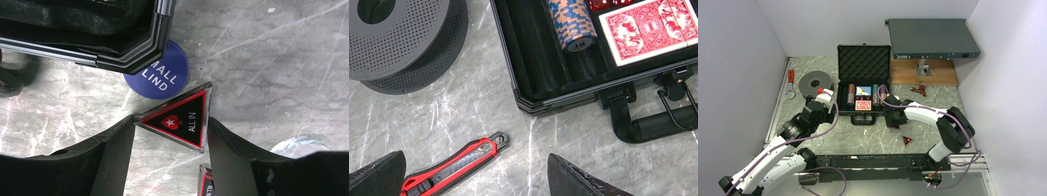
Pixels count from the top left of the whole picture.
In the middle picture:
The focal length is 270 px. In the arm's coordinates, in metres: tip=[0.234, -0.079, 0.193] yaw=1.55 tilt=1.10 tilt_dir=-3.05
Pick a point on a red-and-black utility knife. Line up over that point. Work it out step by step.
Red-and-black utility knife: pixel (450, 170)
Going straight down, the gripper lands at: (513, 171)
Offset right in the image ≈ -0.075 m
Offset up in the image ≈ 0.000 m
Image right, in the arm's axes = (cos(yaw), sin(yaw)) = (cos(1.55), sin(1.55)) = (0.021, 1.000)
Image up, in the arm's axes = (-sin(yaw), cos(yaw)) = (-1.000, 0.021)
Move = offset right · image right + offset up · image up = -0.075 · (0.021, 1.000) + 0.000 · (-1.000, 0.021) = (-0.002, -0.075) m
New position = tip + move = (0.234, -0.079) + (-0.002, -0.075) = (0.232, -0.154) m
Distance to move = √((-0.002)² + (-0.075)²) = 0.075 m
Lined up before moving (within 0.02 m)? 0.075 ≥ 0.02, so no
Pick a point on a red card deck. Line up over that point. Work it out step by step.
Red card deck: pixel (653, 27)
Going straight down, the gripper lands at: (513, 171)
Offset right in the image ≈ 0.157 m
Offset up in the image ≈ 0.153 m
Image right, in the arm's axes = (cos(yaw), sin(yaw)) = (cos(1.55), sin(1.55)) = (0.021, 1.000)
Image up, in the arm's axes = (-sin(yaw), cos(yaw)) = (-1.000, 0.021)
Move = offset right · image right + offset up · image up = 0.157 · (0.021, 1.000) + 0.153 · (-1.000, 0.021) = (-0.150, 0.160) m
New position = tip + move = (0.234, -0.079) + (-0.150, 0.160) = (0.084, 0.081) m
Distance to move = √((-0.150)² + 0.160²) = 0.219 m
Lined up before moving (within 0.02 m)? 0.219 ≥ 0.02, so no
